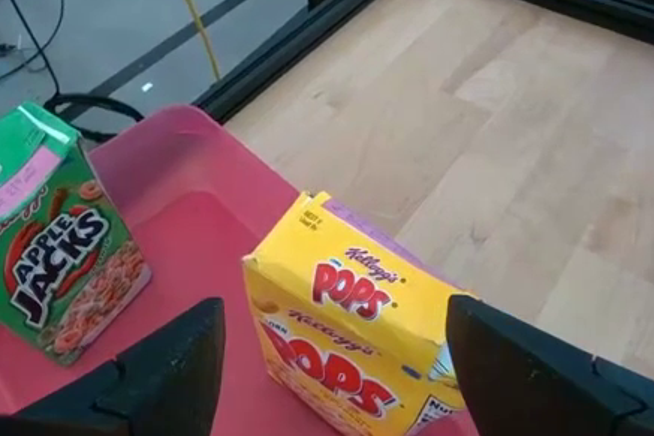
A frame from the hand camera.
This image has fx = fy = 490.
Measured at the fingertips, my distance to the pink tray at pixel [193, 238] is 0.214 metres.
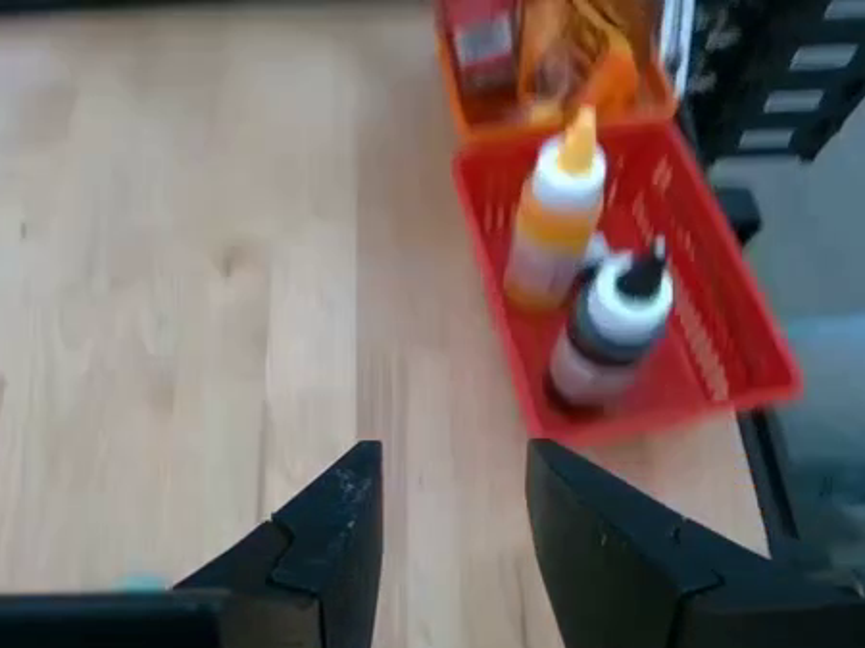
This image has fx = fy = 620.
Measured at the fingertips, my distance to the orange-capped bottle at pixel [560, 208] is 0.171 metres.
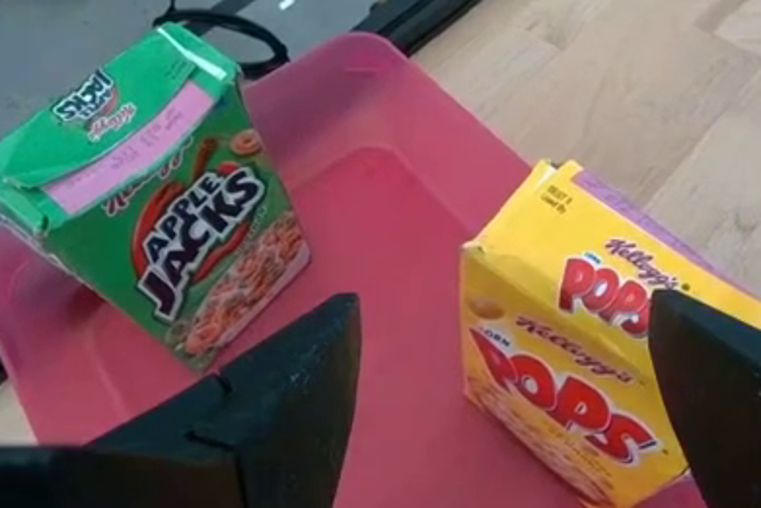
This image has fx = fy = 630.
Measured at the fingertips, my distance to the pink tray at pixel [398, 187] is 0.208 metres.
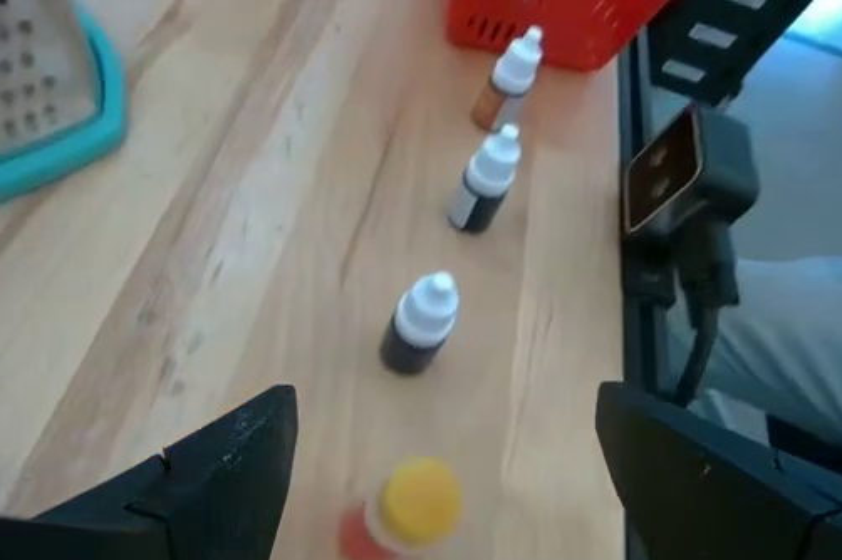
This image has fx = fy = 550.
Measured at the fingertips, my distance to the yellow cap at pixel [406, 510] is 0.037 metres.
